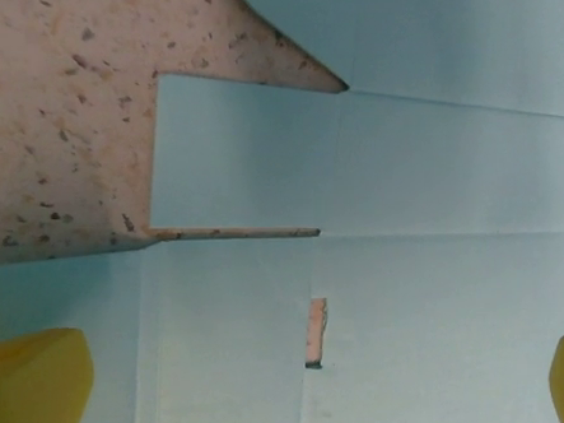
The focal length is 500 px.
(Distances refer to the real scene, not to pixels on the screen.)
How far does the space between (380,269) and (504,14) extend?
0.288 ft

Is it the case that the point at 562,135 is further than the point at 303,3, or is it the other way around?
the point at 562,135

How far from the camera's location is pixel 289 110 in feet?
0.412

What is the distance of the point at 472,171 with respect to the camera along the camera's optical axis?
0.151m

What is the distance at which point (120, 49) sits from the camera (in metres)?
0.111

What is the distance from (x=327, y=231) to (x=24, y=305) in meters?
0.074

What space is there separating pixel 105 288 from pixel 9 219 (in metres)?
0.025

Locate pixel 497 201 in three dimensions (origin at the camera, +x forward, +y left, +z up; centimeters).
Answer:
(15.7, -7.0, 0.3)

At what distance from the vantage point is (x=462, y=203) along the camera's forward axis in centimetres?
15.2

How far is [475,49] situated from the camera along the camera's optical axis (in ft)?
0.472

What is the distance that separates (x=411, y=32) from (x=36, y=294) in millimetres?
116

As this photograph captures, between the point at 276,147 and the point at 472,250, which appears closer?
the point at 276,147

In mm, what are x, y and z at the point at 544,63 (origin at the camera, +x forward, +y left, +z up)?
(155, -87, 49)

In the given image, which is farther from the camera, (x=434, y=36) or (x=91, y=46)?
(x=434, y=36)

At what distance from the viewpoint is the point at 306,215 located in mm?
133

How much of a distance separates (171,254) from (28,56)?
0.174 ft

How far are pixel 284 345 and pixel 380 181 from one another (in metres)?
0.052

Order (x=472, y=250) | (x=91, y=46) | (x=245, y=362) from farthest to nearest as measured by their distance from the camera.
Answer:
(x=472, y=250) > (x=245, y=362) > (x=91, y=46)

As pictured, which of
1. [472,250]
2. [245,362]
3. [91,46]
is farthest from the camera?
[472,250]

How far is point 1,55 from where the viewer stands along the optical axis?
103 mm

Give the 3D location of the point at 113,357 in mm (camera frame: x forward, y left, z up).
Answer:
(121, 39, -34)

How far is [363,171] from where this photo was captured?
0.137 m

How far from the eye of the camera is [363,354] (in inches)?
5.83
